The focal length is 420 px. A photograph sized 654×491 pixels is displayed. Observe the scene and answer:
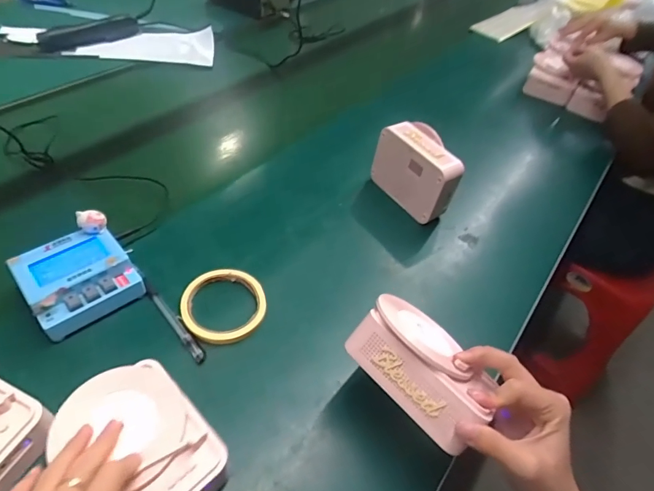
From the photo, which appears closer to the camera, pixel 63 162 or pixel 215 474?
pixel 215 474

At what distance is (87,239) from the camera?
475 millimetres

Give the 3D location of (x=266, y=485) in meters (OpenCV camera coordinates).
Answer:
(-0.053, 0.211, 0.371)

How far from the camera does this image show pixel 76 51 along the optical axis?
2.746ft

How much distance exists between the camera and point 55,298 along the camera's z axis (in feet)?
1.379

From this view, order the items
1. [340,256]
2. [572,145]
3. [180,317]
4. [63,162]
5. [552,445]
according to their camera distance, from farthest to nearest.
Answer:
1. [572,145]
2. [63,162]
3. [340,256]
4. [180,317]
5. [552,445]

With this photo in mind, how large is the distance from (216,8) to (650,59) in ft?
3.600

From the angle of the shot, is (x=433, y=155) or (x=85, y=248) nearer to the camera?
(x=85, y=248)

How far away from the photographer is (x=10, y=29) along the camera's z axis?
86.4 centimetres

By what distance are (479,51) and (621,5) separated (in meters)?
0.431

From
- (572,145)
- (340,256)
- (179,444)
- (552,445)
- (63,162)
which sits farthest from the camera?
(572,145)

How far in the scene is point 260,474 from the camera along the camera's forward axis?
0.376m

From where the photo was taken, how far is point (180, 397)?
37.2 cm

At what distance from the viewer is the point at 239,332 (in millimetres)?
461

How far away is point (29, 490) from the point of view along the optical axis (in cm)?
29.5

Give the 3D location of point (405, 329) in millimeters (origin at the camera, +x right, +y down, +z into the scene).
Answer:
(66, 71, 355)

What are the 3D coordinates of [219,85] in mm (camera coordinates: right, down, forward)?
(-224, -334, 882)

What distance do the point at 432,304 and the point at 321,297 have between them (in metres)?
0.152

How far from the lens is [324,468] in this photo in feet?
1.280

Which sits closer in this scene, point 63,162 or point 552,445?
point 552,445

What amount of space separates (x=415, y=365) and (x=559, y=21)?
3.617 feet

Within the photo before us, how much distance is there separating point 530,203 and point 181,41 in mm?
837

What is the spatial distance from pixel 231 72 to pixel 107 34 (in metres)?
0.268
